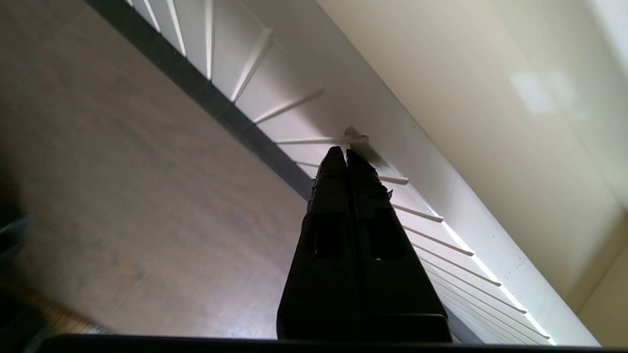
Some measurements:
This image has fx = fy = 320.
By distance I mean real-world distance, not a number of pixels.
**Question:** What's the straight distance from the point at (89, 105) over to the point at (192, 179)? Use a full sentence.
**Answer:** From the point at (89, 105) to the point at (192, 179) it is 16.3 cm.

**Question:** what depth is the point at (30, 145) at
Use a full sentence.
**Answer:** Relative to the camera, the point at (30, 145) sits at a depth of 40.2 cm.

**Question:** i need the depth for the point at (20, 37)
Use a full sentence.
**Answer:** Along the camera's viewing axis, the point at (20, 37) is 39.0 cm out.

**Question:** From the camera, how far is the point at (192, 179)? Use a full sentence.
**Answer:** The point at (192, 179) has a depth from the camera of 46.6 cm.

